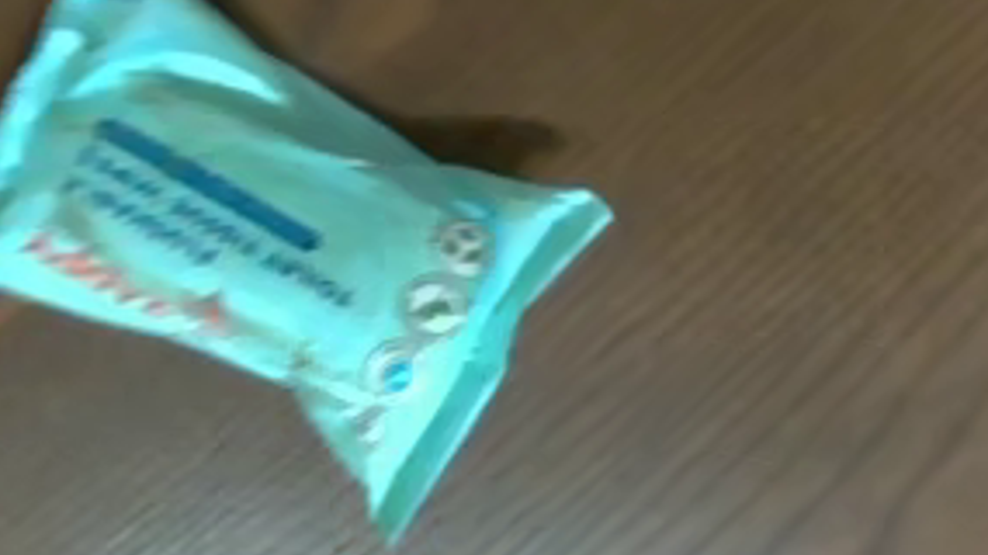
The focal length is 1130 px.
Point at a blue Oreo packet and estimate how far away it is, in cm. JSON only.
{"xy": [206, 209], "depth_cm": 22.7}
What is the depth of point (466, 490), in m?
0.273
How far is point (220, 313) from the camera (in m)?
0.228
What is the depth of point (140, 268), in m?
0.226
